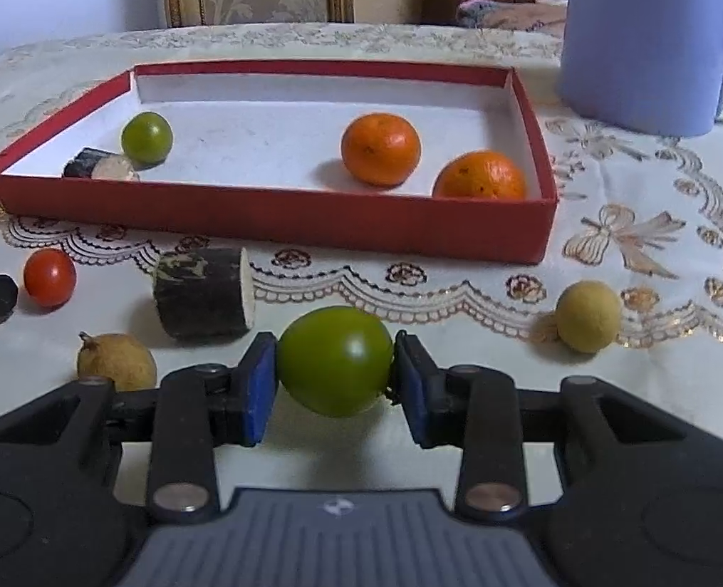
**Question:** What distance separates the spot at (x=602, y=174) from the spot at (x=82, y=291) in inches?
**Answer:** 12.0 inches

**Question:** Is the spot at (x=602, y=174) nearer than 7 inches to the camera or not? (yes/no)
**Answer:** no

**Question:** Range to the spot at (x=258, y=130) in inches?
**Answer:** 14.2 inches

**Question:** Where along the depth axis is the spot at (x=502, y=255), counting from the camera in inches?
**Answer:** 9.4 inches

**Question:** Next, the distance between the spot at (x=502, y=255) and the spot at (x=391, y=410). (in inches)
**Answer:** 3.9 inches

**Question:** Which is nearer to the camera, would you say: the spot at (x=391, y=410) or the spot at (x=350, y=5)?
**Answer:** the spot at (x=391, y=410)

**Question:** Guess how far the spot at (x=82, y=291) is from the lens. (in inches)
**Answer:** 9.0 inches

**Question:** the depth at the spot at (x=397, y=370) in inches?
**Answer:** 5.4 inches

